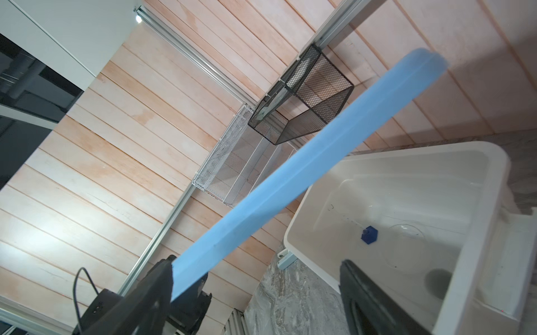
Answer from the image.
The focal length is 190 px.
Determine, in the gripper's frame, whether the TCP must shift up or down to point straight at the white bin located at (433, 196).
Move down.
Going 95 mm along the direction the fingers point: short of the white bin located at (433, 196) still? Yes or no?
yes
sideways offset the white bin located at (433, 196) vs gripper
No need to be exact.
0.32 m to the right, roughly.
